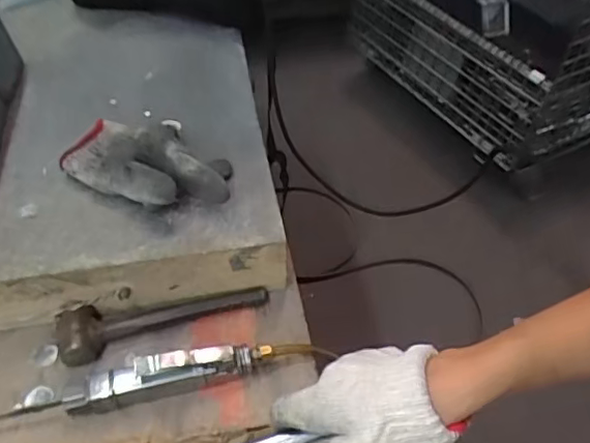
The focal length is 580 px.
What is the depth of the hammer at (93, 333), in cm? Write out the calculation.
Edge pixels: (58, 355), (265, 287)
Real size across the line of sight ≈ 20.3 cm
Size in pixels = √((265 - 58)² + (355 - 287)²) = 218 px
Depth = focal length · real size / size in pixels = 580 · 20.3 / 218 = 54.0 cm
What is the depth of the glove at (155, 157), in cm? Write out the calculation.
Edge pixels: (59, 158), (232, 173)
Real size across the line of sight ≈ 16.8 cm
Size in pixels = √((232 - 59)² + (173 - 158)²) = 174 px
Depth = focal length · real size / size in pixels = 580 · 16.8 / 174 = 56.0 cm
